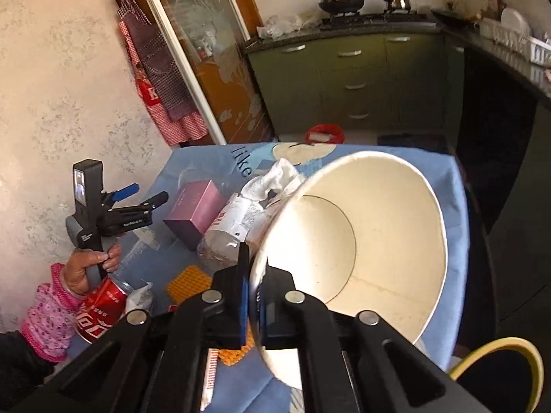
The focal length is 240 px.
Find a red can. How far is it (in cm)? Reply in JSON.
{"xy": [102, 309], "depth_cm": 25.5}
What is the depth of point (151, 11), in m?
0.796
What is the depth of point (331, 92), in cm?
136.9
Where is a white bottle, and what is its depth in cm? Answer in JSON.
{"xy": [218, 248], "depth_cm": 27.6}
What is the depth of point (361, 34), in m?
1.030
